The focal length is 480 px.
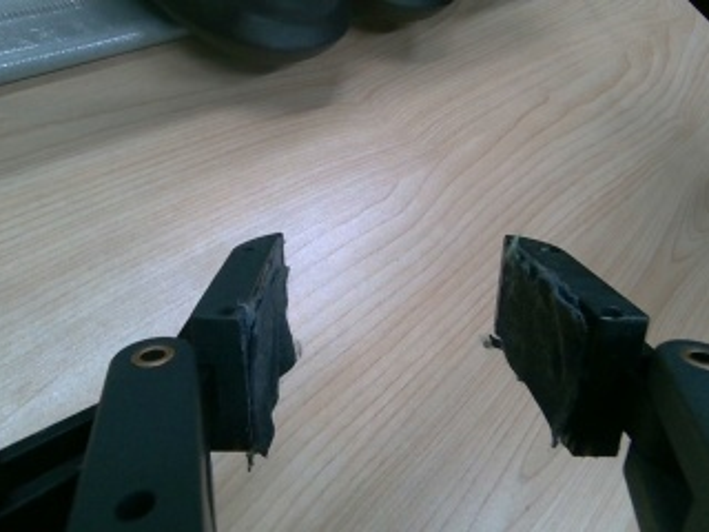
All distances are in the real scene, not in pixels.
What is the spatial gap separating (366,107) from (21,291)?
0.17 m

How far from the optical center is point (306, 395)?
173 millimetres

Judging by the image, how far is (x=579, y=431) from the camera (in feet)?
0.26

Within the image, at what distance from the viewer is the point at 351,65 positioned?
0.26m

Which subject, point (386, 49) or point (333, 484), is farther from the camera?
point (386, 49)

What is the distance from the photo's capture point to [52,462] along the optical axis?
0.07 m

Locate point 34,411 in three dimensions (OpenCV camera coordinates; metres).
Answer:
(-0.094, 0.043, 0.139)

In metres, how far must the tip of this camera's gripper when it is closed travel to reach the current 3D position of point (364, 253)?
0.10

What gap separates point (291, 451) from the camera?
16.2 cm

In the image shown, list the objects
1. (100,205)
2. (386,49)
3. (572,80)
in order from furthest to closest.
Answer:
(572,80), (386,49), (100,205)

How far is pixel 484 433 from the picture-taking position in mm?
194

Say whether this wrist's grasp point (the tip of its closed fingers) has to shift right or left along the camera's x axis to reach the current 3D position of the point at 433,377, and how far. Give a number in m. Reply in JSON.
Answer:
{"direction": "right", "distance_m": 0.024}

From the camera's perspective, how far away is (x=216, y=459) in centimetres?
15.2

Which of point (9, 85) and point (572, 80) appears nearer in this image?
point (9, 85)

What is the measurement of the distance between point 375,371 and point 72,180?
0.438 ft

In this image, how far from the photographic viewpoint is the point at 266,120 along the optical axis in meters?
0.22

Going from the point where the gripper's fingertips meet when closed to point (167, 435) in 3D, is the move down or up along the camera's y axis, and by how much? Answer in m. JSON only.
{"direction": "down", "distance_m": 0.018}

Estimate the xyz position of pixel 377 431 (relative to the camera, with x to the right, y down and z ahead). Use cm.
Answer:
(0.8, 6.1, 17.7)

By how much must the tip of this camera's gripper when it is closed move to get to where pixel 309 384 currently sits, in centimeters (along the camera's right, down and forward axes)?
(-2.4, 4.1, 6.3)

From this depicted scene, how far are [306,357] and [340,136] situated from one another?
0.369ft

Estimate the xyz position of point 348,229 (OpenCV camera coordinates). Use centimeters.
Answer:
(-0.3, -1.6, 21.2)

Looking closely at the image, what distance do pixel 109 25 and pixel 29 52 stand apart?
0.116 ft

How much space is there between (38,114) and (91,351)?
3.78 inches

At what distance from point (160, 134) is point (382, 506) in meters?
0.17

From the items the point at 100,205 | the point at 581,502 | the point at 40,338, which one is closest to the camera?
the point at 40,338

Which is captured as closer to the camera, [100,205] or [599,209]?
[100,205]

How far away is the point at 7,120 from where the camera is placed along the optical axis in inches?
6.82
